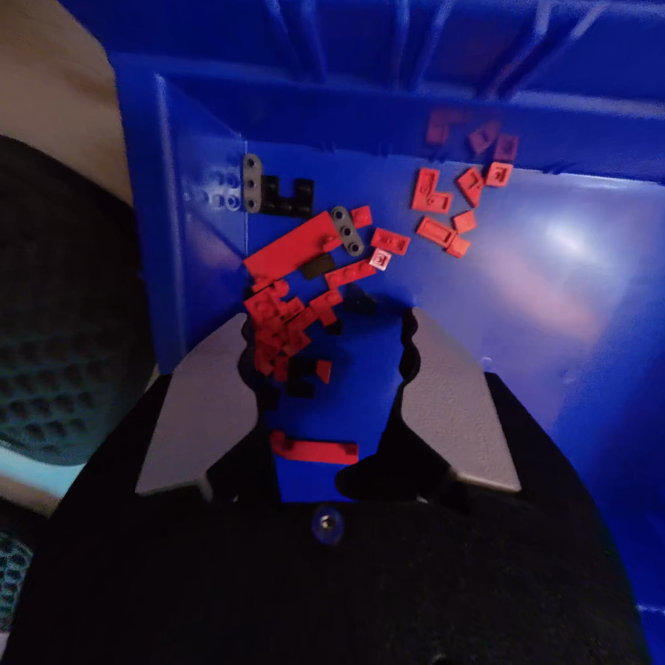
If I'm looking through this camera, how far away is the surface at [458, 256] in inches?
about 5in
Need to know the nearer one: the surface at [490, 71] or the surface at [348, 491].
the surface at [490, 71]
Is the surface at [95, 128] in excess of 2in from the lens?
yes
If I'm looking through this camera, how far away is the surface at [571, 182] in inches?
about 5in
I want to know how far the surface at [207, 340] is from the camera. Answer in inches.
about 4in
The surface at [594, 227] — depth in inches?
about 5in
What's the 3D distance the surface at [207, 340] to the surface at [348, 491] in inches?
about 4in
